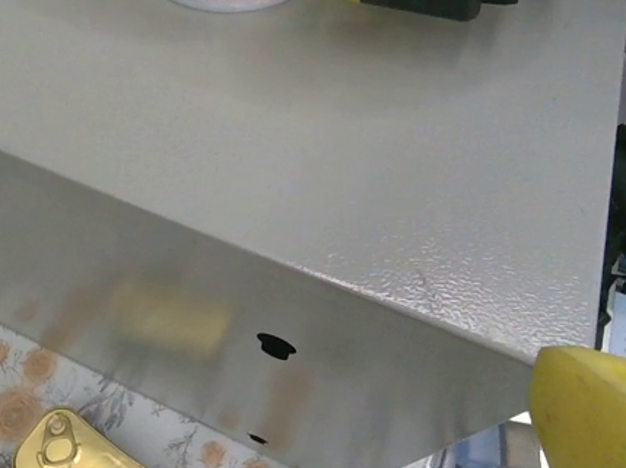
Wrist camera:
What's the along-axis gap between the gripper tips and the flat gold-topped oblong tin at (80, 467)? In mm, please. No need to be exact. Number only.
192
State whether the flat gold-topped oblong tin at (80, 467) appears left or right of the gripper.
left
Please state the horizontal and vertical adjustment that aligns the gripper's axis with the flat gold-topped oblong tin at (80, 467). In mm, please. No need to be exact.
left 108, down 281
